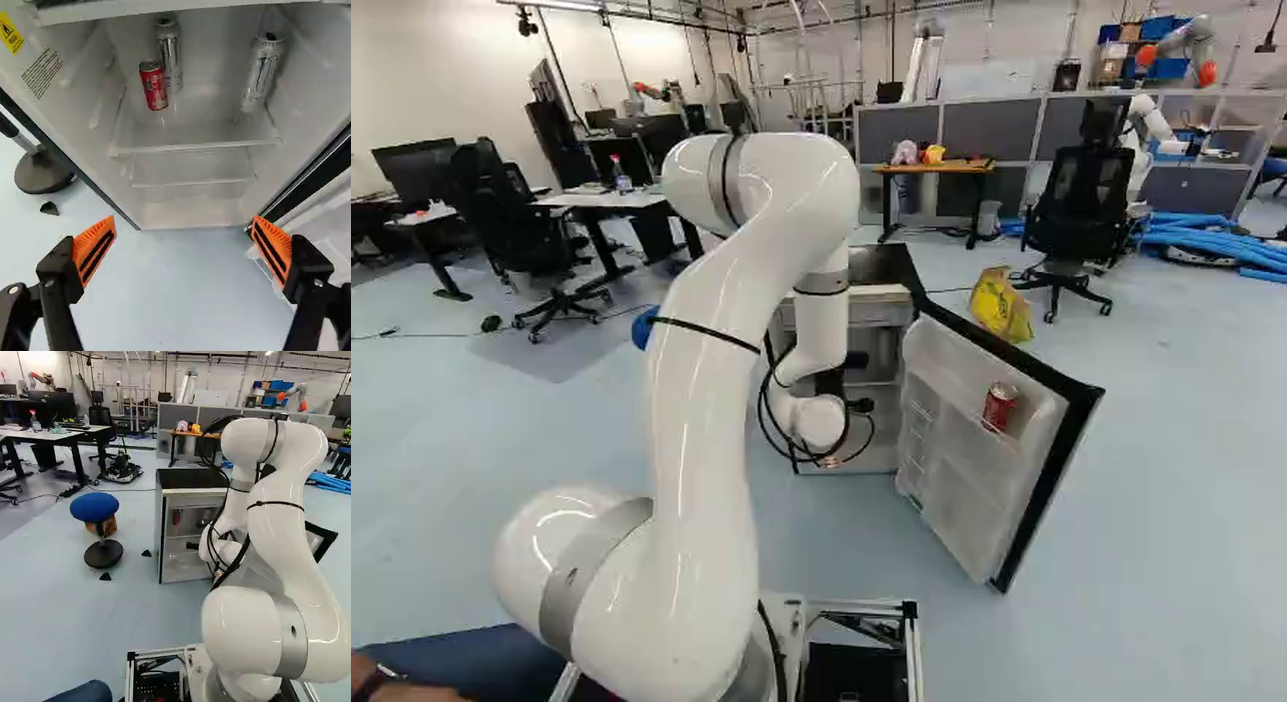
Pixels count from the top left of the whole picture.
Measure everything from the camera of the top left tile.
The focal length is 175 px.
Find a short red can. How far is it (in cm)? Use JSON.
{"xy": [154, 85], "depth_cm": 40.2}
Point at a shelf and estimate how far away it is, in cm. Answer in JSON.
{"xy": [193, 145], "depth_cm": 40.0}
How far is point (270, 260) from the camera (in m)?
0.144
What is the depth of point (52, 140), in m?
0.248
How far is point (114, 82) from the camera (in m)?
0.451
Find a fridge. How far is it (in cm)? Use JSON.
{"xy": [66, 109], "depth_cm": 26.4}
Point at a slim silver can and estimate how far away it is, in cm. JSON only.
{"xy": [172, 62], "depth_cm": 42.6}
